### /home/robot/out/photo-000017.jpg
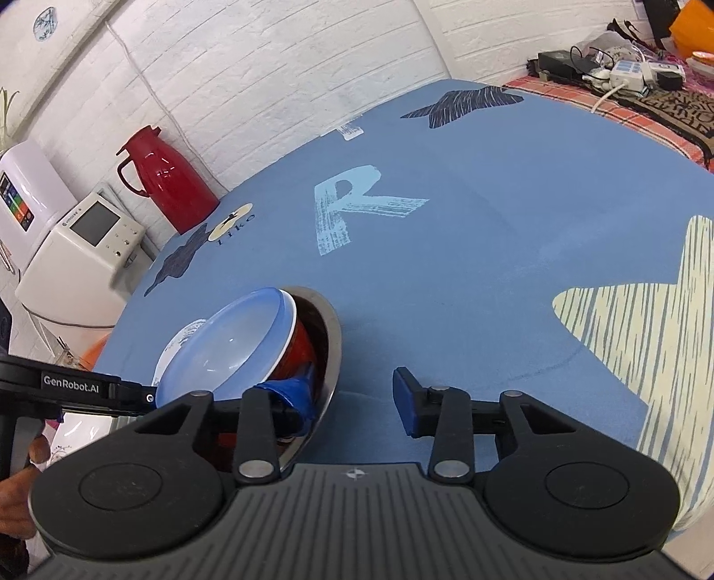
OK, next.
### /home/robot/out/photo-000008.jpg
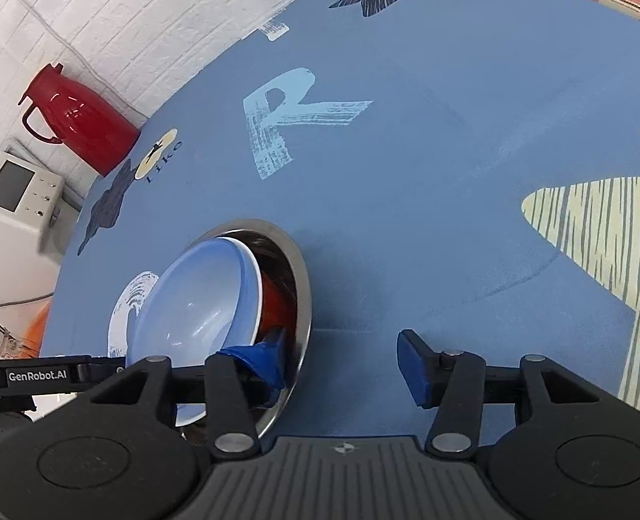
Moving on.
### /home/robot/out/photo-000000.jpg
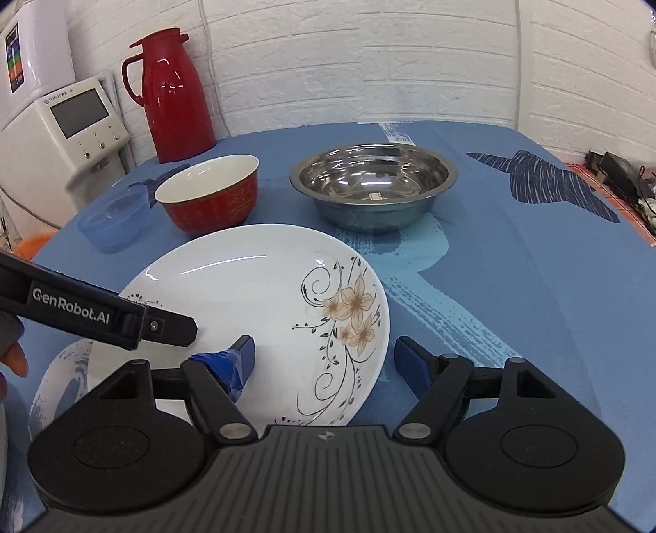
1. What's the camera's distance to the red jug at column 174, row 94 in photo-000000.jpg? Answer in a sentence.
I'd say 49.0 cm.
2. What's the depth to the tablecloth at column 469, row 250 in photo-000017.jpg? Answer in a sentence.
That's 22.8 cm.
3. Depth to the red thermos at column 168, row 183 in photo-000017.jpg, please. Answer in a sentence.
The red thermos at column 168, row 183 in photo-000017.jpg sits about 69.2 cm away.
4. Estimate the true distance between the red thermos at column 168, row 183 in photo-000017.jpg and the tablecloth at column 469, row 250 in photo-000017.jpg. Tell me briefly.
Close to 75.1 cm.
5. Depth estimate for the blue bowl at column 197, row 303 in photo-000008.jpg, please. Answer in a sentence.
I'd say 19.2 cm.
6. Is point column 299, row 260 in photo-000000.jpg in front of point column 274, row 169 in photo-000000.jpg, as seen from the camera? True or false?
true
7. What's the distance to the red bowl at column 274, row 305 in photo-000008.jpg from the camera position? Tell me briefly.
15.0 cm.
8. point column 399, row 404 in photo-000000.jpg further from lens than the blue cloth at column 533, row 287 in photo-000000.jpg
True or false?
false
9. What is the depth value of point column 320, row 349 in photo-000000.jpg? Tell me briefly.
16.4 cm.
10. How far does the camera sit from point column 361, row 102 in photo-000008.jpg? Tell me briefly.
About 29.8 cm.
